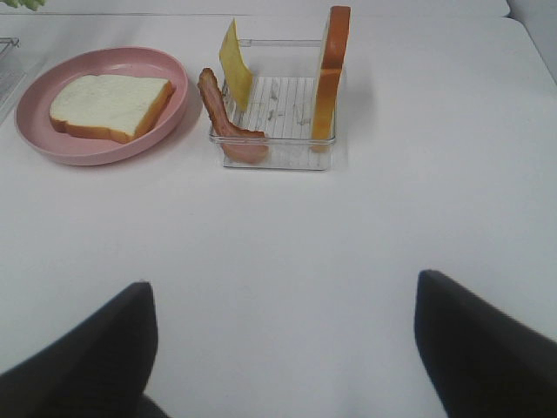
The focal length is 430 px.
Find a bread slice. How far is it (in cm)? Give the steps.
Location: (107, 106)
Opposite edges: (52, 103), (161, 112)
Size in the image = sqrt((161 - 52)^2 + (112 - 103)^2) = 109 px
Real size: about 13.1 cm
Distance from the camera = focal length * real size / size in the image = 430 * 13.1 / 109 = 51.7 cm
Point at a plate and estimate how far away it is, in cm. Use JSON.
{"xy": [136, 61], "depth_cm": 60.1}
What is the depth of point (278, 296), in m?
0.381
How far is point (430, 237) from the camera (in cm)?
41.5
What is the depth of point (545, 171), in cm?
46.4
